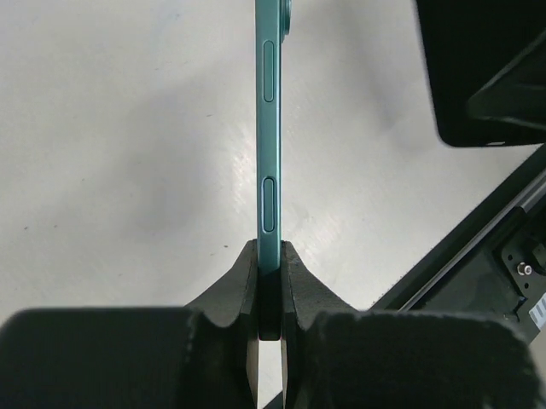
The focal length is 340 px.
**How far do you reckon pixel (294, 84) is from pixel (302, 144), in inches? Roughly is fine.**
2 in

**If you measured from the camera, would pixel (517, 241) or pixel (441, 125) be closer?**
pixel (441, 125)

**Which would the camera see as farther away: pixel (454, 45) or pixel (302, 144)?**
pixel (302, 144)

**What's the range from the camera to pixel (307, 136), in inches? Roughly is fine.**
11 in

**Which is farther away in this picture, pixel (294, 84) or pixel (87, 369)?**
pixel (294, 84)

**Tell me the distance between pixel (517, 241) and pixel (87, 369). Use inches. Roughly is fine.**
17 in

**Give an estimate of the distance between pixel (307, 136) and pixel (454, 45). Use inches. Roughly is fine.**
5 in

